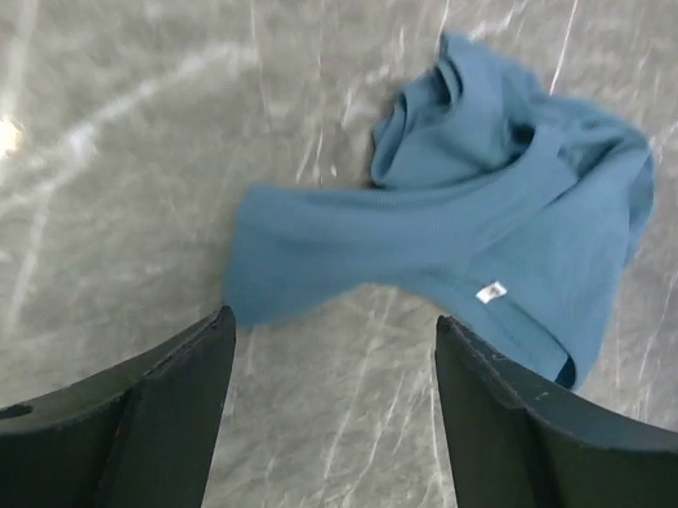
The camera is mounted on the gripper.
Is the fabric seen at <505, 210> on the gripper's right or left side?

right

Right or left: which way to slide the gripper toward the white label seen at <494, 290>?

right

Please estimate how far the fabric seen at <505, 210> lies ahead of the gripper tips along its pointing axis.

12.7 centimetres

